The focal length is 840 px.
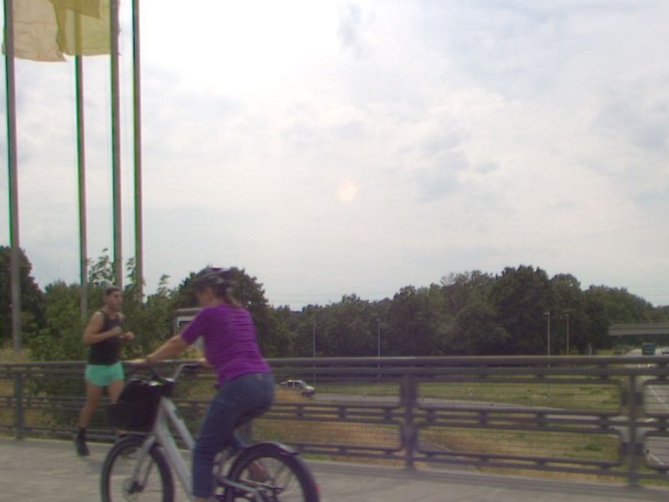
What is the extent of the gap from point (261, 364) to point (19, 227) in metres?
26.0

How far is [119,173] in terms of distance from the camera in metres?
31.2

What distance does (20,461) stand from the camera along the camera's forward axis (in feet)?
32.1

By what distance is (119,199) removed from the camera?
3110cm

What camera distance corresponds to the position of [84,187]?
1449 inches

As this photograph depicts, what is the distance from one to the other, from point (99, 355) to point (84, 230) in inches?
1106

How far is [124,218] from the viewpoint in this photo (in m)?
31.2

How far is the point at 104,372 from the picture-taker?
9848 millimetres

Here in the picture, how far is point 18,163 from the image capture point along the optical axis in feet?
95.3

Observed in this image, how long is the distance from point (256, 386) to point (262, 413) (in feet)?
0.49

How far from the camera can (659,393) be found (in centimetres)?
655

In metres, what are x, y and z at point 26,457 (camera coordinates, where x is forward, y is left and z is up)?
(9.96, 3.67, -2.37)

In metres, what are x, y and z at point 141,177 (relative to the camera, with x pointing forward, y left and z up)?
(34.78, 7.80, 2.70)

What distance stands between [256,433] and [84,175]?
33.8 metres

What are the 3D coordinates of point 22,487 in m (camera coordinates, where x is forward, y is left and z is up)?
(7.95, 2.98, -2.17)

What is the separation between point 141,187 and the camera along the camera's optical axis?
34.7 metres

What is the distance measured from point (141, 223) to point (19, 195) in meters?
6.33
